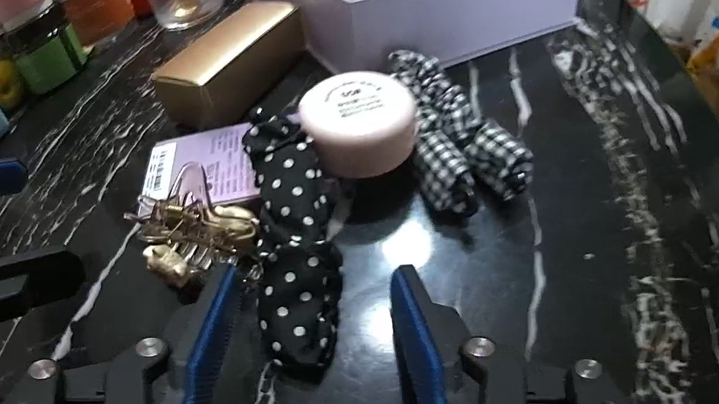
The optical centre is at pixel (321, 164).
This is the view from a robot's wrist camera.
**Question:** Output the position of the round pink compact relative to the camera: x, y, z in cm, axes x right, y up, z backward.
**Answer:** (1.7, 2.0, -14.3)

